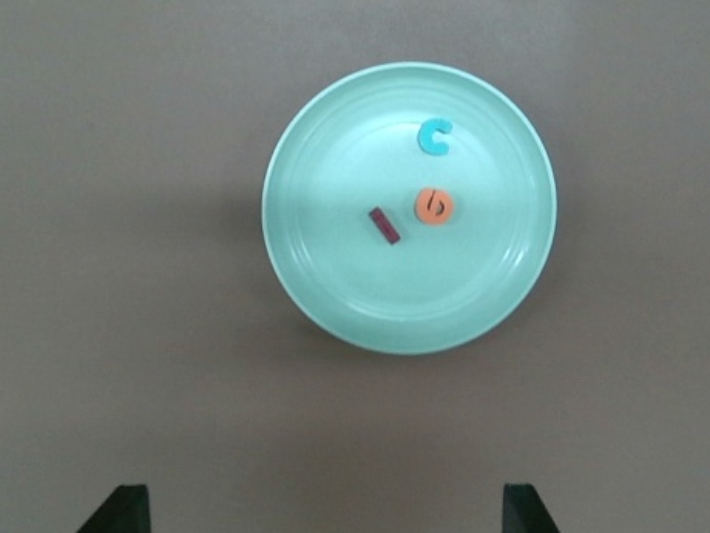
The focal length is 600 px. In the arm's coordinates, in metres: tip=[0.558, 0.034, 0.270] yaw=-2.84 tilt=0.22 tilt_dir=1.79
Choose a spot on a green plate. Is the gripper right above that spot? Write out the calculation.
Green plate: at (329, 264)
Where the gripper would land: (357, 242)
Error right in the image ≈ -0.021 m
Error up in the image ≈ -0.016 m
Image right, in the arm's axes = (cos(yaw), sin(yaw)) = (cos(-2.84), sin(-2.84)) = (-0.955, -0.297)
Image up, in the arm's axes = (-sin(yaw), cos(yaw)) = (0.297, -0.955)
Move = error right × image right + error up × image up = -0.021 × (-0.955, -0.297) + (-0.016) × (0.297, -0.955) = (0.015, 0.022) m
Target = tip + move = (0.558, 0.034) + (0.015, 0.022) = (0.573, 0.056) m
Length of the move = √(0.015² + 0.022²) = 0.027 m
Lined up (within 0.02 m)? 0.027 ≥ 0.02, so no
